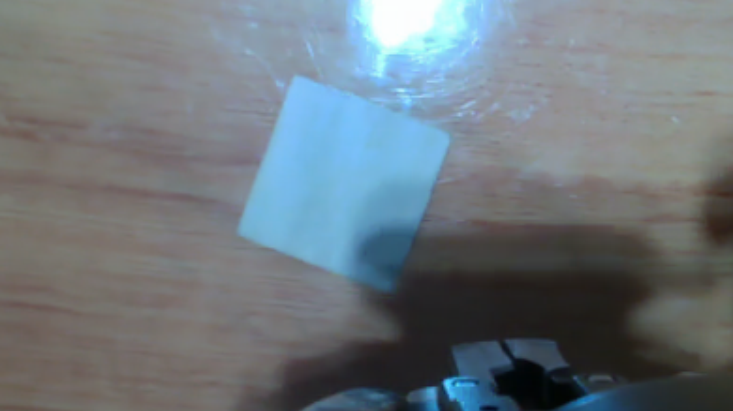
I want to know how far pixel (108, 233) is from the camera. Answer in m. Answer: 0.294 m.
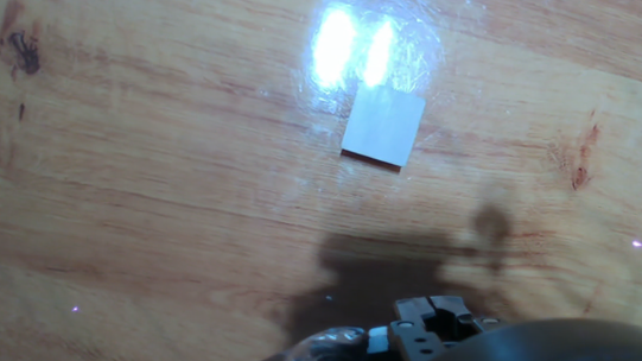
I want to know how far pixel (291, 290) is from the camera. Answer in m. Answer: 0.437 m.
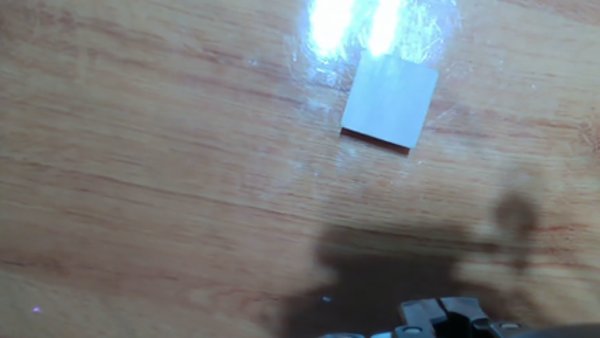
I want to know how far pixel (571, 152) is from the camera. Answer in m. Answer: 0.411 m.
